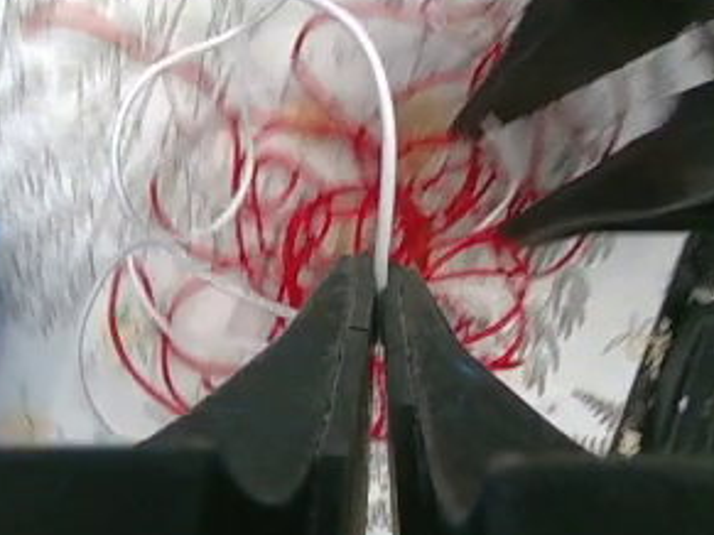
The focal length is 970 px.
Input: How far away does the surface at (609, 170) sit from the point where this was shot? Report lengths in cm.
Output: 24.1 cm
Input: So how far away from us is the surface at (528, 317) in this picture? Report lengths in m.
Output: 0.345 m
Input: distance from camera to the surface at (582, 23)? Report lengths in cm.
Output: 24.9 cm
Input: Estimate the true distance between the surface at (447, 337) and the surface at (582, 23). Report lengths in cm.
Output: 16.4 cm
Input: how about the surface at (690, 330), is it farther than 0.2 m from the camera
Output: yep
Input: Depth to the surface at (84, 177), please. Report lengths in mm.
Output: 297 mm
